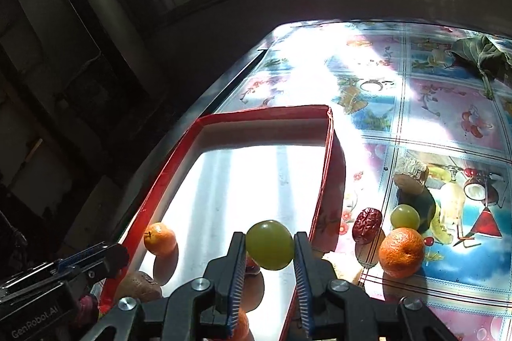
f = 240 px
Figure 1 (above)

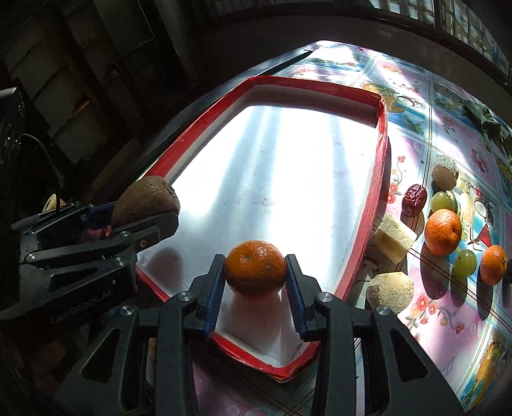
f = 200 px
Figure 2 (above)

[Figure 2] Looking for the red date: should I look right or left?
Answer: Right
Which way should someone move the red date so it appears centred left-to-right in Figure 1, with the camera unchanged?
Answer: Left
